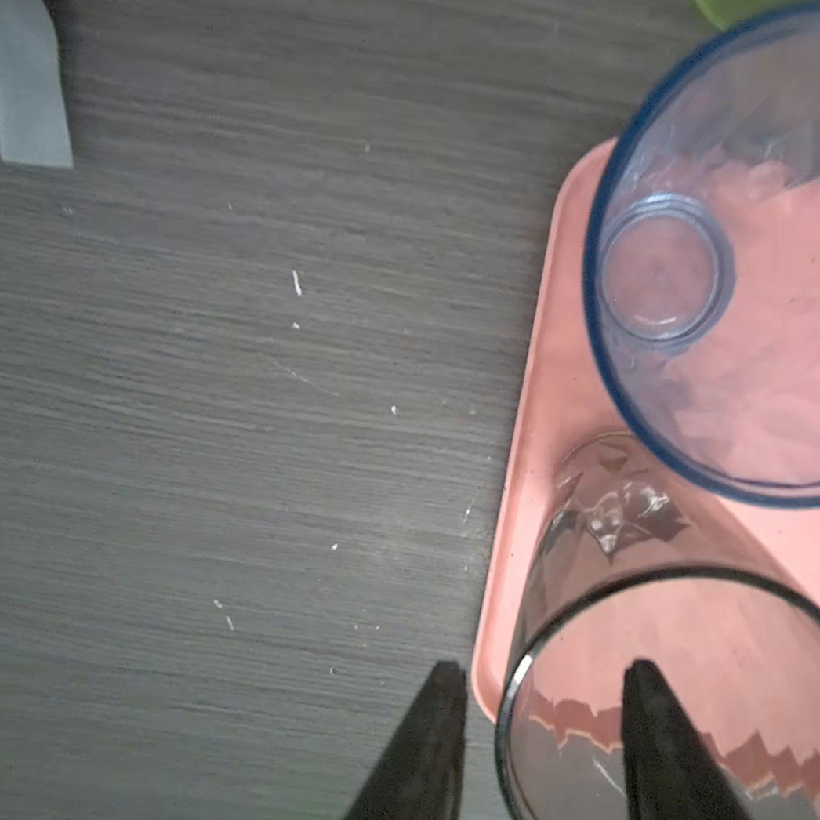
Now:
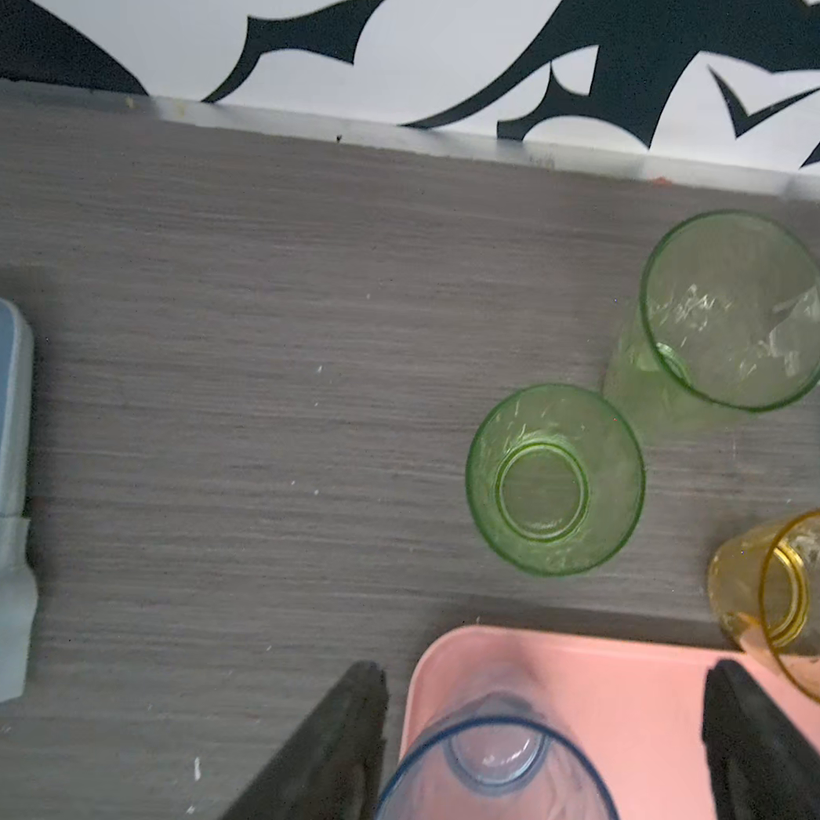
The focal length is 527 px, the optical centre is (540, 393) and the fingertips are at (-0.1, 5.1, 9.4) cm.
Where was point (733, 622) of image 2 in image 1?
out of view
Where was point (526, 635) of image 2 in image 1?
[709, 166]
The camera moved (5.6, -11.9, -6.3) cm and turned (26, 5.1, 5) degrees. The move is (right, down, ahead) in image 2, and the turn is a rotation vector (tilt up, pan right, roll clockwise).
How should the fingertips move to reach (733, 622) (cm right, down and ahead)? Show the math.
Same point in image 1: out of view, so can't triangulate
Depth ≈ 27.8 cm
Right of the camera ≈ 10.1 cm
Down from the camera ≈ 11.3 cm
Offset = (right, down, depth) − fingertips = (10.1, 11.3, 27.8) − (-0.1, 5.1, 9.4) = (10.2, 6.2, 18.4) cm
Would the fingertips close on that exact spot? no
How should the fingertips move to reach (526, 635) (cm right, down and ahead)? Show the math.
Same point in image 1: (709, 166)
Lens distortion: small, but non-square pixels can throw off triangulation
Depth ≈ 29.8 cm
Right of the camera ≈ -0.8 cm
Down from the camera ≈ 12.8 cm
Offset = (right, down, depth) − fingertips = (-0.8, 12.8, 29.8) − (-0.1, 5.1, 9.4) = (-0.7, 7.7, 20.4) cm
Would the fingertips close on that exact spot? no
